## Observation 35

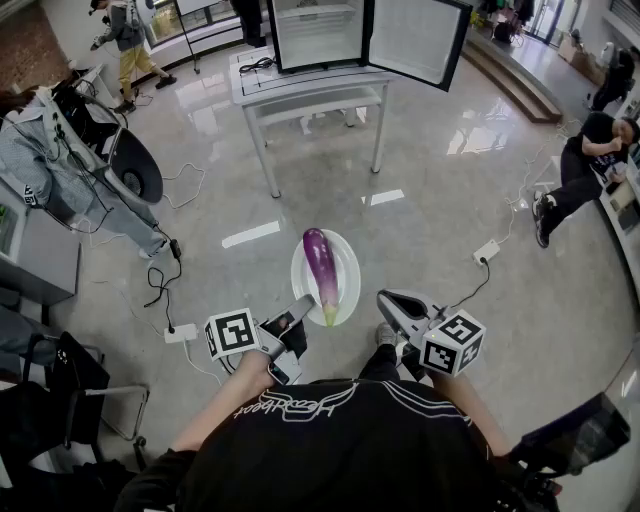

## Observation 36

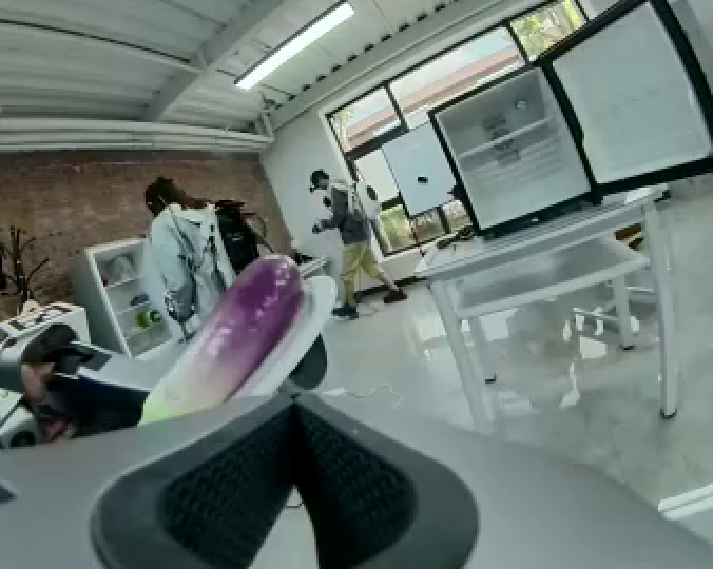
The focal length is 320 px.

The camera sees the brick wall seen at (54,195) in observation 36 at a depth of 6 ft.
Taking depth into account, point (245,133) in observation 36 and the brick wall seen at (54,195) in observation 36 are 8 ft apart.
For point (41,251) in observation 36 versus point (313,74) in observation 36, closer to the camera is point (41,251) in observation 36.
